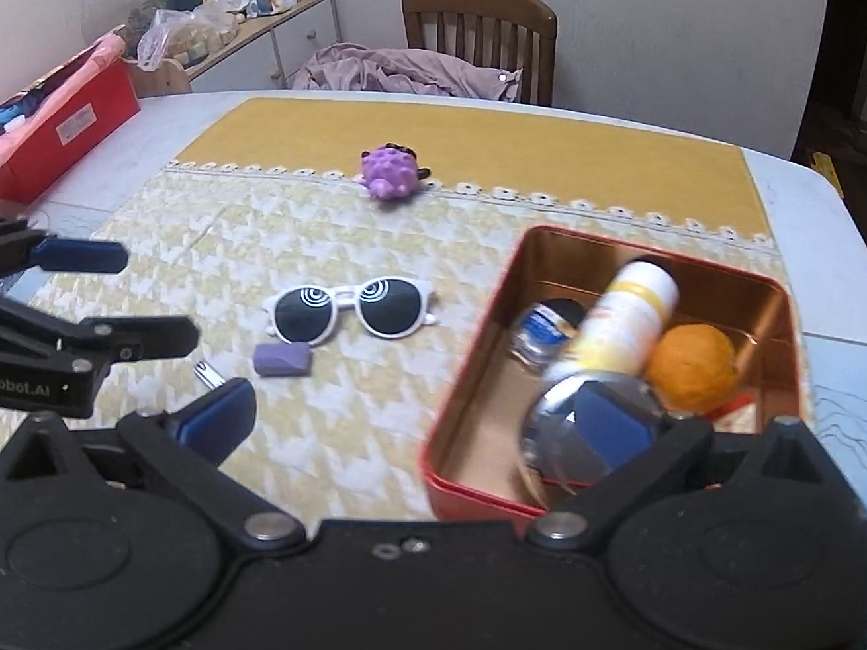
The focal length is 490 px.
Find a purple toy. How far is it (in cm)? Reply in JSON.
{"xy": [389, 171], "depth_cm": 42.1}
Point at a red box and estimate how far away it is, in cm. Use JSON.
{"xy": [106, 102], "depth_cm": 67.6}
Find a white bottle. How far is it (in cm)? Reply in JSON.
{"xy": [617, 338], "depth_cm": 25.2}
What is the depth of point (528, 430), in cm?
21.6
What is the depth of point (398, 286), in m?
0.344
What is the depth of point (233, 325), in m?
0.359
